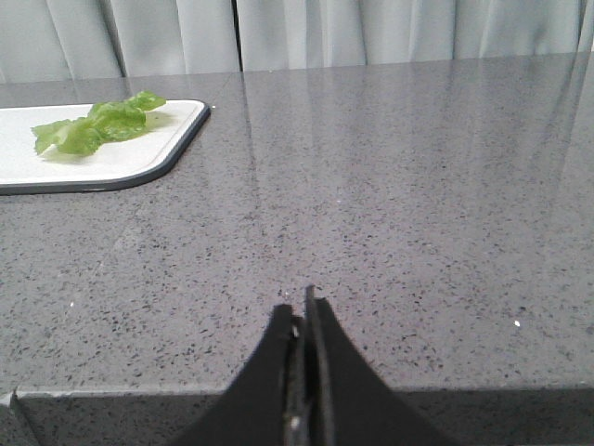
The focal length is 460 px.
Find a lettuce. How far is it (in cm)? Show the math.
Position in the image: (109, 121)
Edge pixels: (36, 150), (164, 102)
Span in pixels = √((164 - 36)² + (150 - 102)²) = 137 px
True span ≈ 13.4 cm
Distance = focal length × true span / span in pixels = 460 × 13.4 / 137 = 45.0 cm
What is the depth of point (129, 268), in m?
0.271
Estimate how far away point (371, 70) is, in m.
0.695
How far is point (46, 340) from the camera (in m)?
0.223
